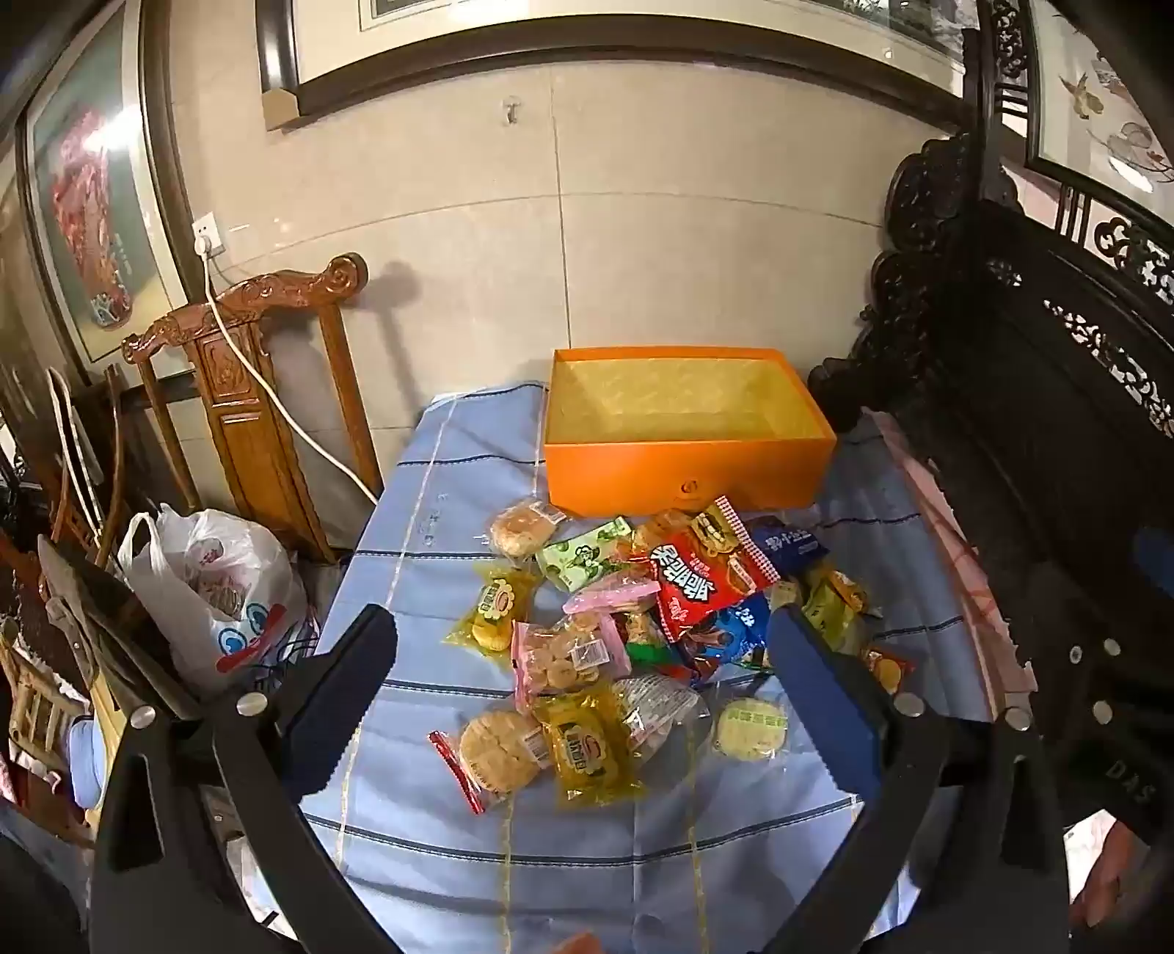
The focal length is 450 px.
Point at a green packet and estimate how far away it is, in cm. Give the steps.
Position in the image: (580, 558)
Endpoints: (545, 574), (633, 540)
Apparent span = sqrt((633 - 545)^2 + (574 - 540)^2) = 94 px
Physical span ≈ 10.4 cm
Depth = focal length * physical span / apparent span = 450 * 10.4 / 94 = 49.8 cm
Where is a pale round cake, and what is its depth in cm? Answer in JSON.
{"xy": [753, 727], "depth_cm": 32.0}
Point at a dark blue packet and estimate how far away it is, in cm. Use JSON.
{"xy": [789, 547], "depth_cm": 42.6}
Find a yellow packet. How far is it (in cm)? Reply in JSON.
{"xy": [588, 749], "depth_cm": 31.1}
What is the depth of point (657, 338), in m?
0.674
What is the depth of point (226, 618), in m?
0.532
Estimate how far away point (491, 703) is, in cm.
38.4
